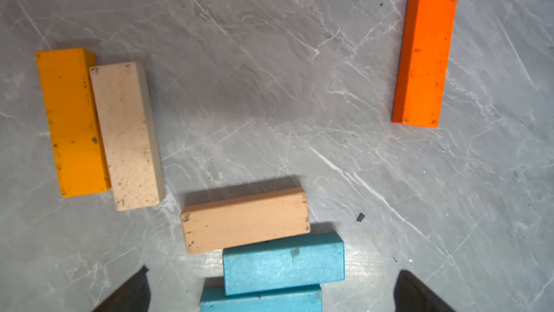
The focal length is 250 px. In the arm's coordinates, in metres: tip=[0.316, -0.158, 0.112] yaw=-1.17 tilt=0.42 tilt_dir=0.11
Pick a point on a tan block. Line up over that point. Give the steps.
Tan block: pixel (245, 220)
Spot straight below the gripper: (259, 210)
Offset right in the picture ≈ -0.009 m
Offset up in the picture ≈ -0.006 m
Picture right, in the arm's axes = (cos(yaw), sin(yaw)) = (cos(-1.17), sin(-1.17)) = (0.390, -0.921)
Picture up, in the arm's axes = (-sin(yaw), cos(yaw)) = (0.921, 0.390)
Move = offset right × picture right + offset up × picture up = -0.009 × (0.390, -0.921) + (-0.006) × (0.921, 0.390) = (-0.009, 0.006) m
New position = tip + move = (0.316, -0.158) + (-0.009, 0.006) = (0.307, -0.152) m
Distance to move = √((-0.009)² + 0.006²) = 0.011 m
Lined up already (within 0.02 m)? 0.011 < 0.02, so yes
